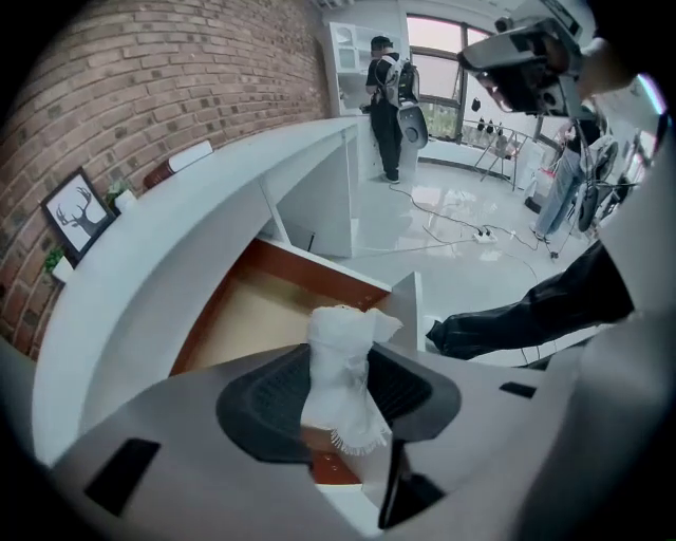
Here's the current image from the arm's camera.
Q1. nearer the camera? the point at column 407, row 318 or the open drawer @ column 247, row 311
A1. Going with the point at column 407, row 318.

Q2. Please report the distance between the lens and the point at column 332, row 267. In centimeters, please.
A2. Its depth is about 24.7 cm.

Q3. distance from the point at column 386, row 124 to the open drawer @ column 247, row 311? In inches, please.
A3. My estimate is 75.2 in.

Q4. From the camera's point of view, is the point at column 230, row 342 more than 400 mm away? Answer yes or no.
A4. No.

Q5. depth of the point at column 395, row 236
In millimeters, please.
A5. 1113 mm or so.

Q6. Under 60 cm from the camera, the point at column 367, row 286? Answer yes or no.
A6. Yes.

